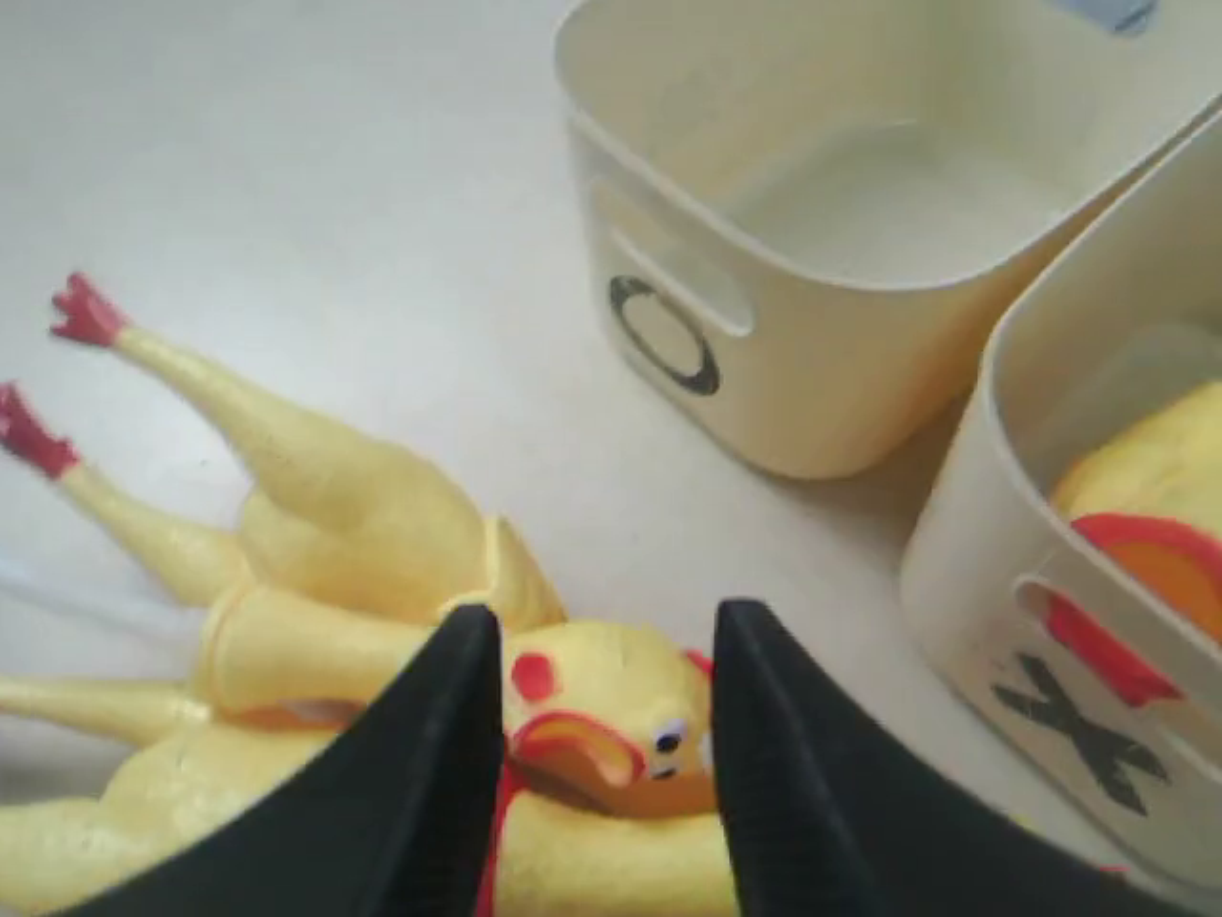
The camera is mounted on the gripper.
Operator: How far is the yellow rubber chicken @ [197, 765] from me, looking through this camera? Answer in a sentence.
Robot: The distance from the camera to the yellow rubber chicken @ [197, 765] is 266mm.
